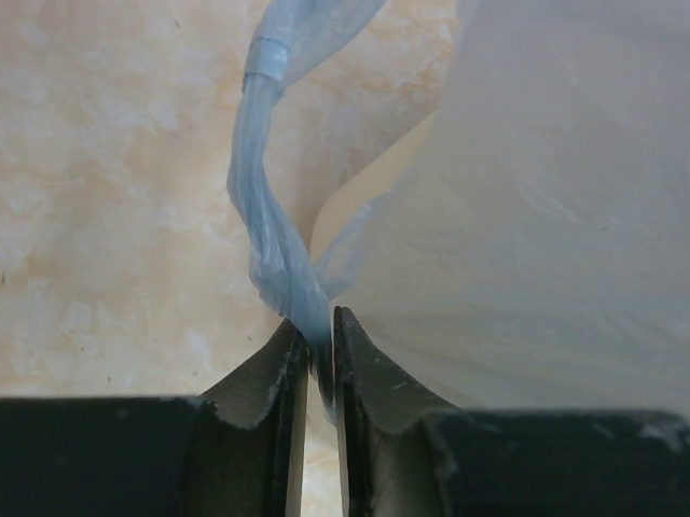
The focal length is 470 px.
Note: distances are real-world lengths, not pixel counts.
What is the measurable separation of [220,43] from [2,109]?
0.138m

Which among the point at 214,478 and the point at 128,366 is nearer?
the point at 214,478

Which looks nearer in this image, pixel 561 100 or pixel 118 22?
pixel 561 100

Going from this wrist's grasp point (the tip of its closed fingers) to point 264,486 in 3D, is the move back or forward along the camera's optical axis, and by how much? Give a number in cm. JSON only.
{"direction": "back", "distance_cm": 9.5}

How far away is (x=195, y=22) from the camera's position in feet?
0.993

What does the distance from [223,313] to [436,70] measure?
276 mm

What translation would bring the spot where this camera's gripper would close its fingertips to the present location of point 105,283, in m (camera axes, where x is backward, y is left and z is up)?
(-0.099, 0.124, 0.005)

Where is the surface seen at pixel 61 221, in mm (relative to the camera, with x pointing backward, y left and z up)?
(-243, 153, 20)

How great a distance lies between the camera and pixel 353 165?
1.120 ft

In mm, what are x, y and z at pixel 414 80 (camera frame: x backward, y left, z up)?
(-387, -57, 147)

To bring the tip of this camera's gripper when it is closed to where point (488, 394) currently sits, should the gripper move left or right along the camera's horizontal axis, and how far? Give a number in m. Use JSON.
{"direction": "right", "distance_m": 0.086}

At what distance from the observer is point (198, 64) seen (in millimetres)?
298

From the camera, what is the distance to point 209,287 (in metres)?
0.275

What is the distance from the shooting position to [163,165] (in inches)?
10.82

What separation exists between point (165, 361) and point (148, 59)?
0.607 feet

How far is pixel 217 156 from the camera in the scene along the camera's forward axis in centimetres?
29.2

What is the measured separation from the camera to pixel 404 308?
0.275 m

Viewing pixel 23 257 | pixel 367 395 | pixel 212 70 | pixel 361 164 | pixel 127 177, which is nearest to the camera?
pixel 367 395

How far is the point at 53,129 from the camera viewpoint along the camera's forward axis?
24.9 cm

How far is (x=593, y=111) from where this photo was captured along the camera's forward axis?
24.9 cm

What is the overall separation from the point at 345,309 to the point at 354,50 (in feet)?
0.914

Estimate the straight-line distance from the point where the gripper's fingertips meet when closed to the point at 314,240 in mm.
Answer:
164

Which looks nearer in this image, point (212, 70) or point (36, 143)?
point (36, 143)

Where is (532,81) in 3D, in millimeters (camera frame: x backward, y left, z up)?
(-249, -98, 94)

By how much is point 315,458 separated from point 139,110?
0.238 metres

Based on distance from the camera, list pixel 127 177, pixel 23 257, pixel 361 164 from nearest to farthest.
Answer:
pixel 23 257
pixel 127 177
pixel 361 164

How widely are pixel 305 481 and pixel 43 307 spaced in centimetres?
17.9
